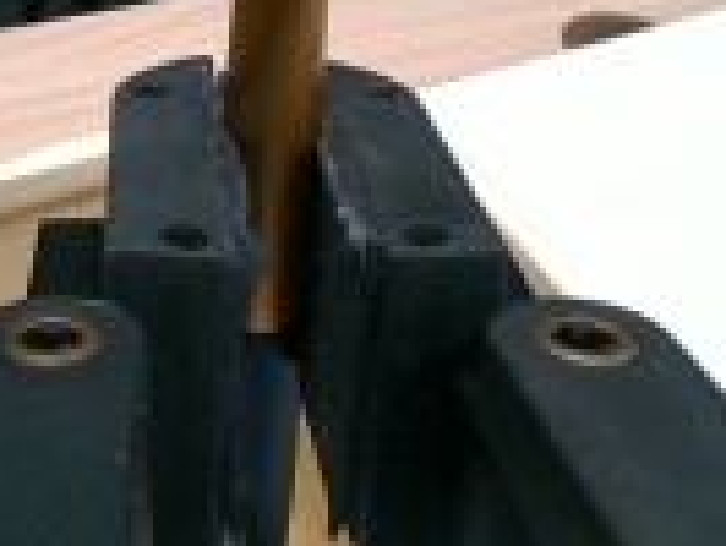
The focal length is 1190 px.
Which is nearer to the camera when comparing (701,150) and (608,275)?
(608,275)

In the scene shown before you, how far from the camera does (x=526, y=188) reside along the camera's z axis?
345 mm

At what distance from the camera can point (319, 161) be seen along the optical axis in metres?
0.100

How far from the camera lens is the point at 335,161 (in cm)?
9.6

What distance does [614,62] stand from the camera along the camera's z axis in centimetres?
40.0

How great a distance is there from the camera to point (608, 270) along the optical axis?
0.326 metres

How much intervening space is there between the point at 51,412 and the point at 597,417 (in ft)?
0.102

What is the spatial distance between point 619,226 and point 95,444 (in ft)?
0.945

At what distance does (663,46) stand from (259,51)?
337 mm

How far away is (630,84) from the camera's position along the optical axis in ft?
1.288

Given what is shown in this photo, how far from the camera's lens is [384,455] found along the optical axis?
8.8 cm

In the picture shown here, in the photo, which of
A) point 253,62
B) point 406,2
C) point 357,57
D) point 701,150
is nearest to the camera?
point 253,62

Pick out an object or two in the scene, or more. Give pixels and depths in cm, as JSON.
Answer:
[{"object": "gold pen", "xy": [281, 46], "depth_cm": 9.8}]

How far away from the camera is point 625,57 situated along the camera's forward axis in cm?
40.3

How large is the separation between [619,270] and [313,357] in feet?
0.775

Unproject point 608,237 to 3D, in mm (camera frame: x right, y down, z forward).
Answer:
(65, -10, 336)

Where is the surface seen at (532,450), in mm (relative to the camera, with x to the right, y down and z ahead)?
(9, 10, 72)

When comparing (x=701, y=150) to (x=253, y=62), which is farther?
(x=701, y=150)
